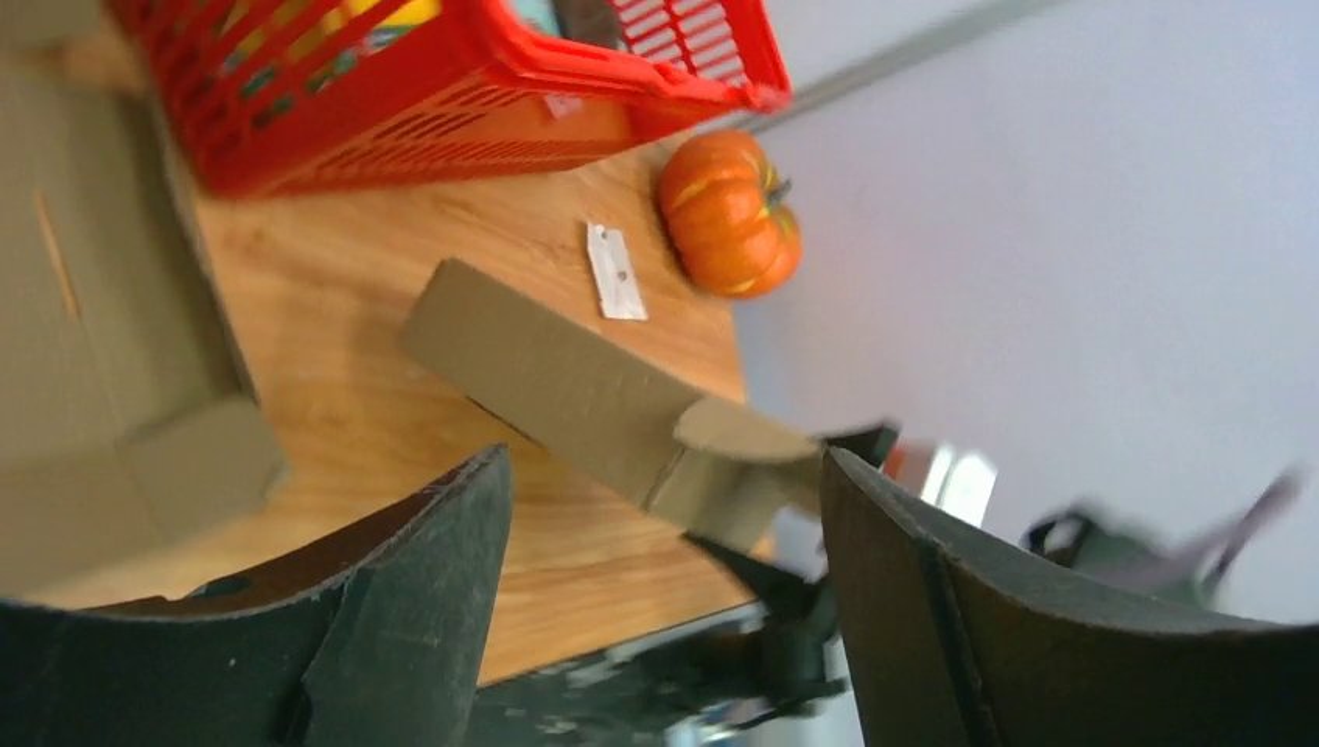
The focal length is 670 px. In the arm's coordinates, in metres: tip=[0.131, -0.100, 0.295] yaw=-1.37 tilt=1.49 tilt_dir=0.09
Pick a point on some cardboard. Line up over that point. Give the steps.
Cardboard: at (139, 450)
Where the gripper would land: (119, 611)
Gap right in the image ≈ -0.020 m, after correcting for the viewing angle (in raw pixels, the point is right of the landing spot)
Gap up in the image ≈ 0.069 m
Image right, in the arm's axes = (cos(yaw), sin(yaw)) = (cos(-1.37), sin(-1.37)) = (0.199, -0.980)
Image up, in the arm's axes = (-sin(yaw), cos(yaw)) = (0.980, 0.199)
Move = gap right × image right + gap up × image up = -0.020 × (0.199, -0.980) + 0.069 × (0.980, 0.199) = (0.064, 0.033) m
New position = tip + move = (0.131, -0.100) + (0.064, 0.033) = (0.195, -0.067) m
Length of the move = √(0.064² + 0.033²) = 0.072 m
Lined up already (within 0.02 m)? 0.072 ≥ 0.02, so no
